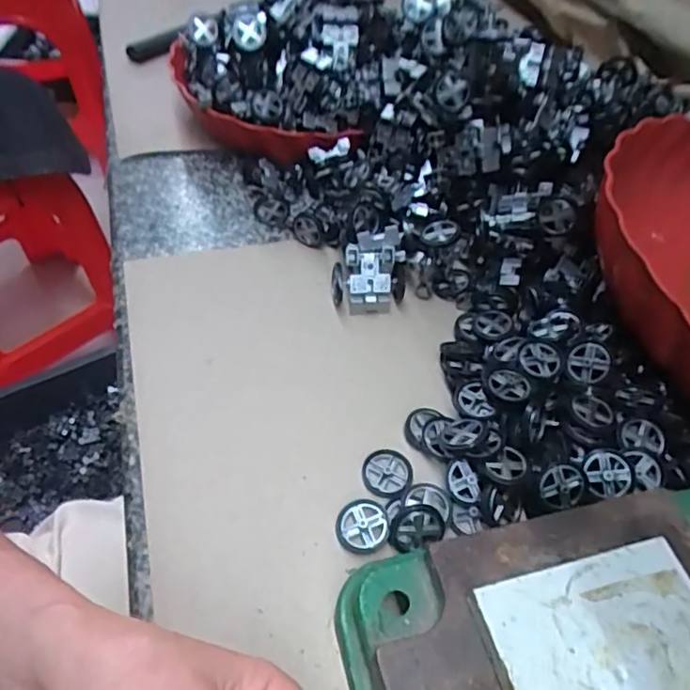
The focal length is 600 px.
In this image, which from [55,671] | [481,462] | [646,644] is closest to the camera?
[55,671]

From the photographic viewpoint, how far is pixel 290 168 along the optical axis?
487 mm

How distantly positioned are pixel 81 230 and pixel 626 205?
0.97 meters

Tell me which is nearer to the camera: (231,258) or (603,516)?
(603,516)

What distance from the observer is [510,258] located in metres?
0.42

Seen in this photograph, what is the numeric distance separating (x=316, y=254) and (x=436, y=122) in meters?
0.13

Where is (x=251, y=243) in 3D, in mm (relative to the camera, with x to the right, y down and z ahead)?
(-71, -77, 458)

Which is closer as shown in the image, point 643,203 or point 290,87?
point 643,203

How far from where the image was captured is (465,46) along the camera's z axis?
420 mm

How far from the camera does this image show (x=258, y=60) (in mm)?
489

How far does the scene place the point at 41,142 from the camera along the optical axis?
911 mm

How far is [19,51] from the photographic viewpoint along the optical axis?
203.3 centimetres

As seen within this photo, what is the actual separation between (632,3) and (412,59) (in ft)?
1.02

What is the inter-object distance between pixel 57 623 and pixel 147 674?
0.04 meters

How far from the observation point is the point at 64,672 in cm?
20.6

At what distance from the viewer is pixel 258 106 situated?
471mm

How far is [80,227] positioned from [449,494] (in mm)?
970

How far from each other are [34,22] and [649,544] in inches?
63.91

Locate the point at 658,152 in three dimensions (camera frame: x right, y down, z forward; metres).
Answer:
(0.218, -0.134, 0.417)

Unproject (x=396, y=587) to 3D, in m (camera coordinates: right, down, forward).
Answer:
(0.023, 0.108, 0.269)

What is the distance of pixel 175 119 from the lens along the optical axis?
0.59 m

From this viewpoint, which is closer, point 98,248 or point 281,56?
point 281,56

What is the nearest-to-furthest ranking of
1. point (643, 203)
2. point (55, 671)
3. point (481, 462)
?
point (55, 671), point (481, 462), point (643, 203)
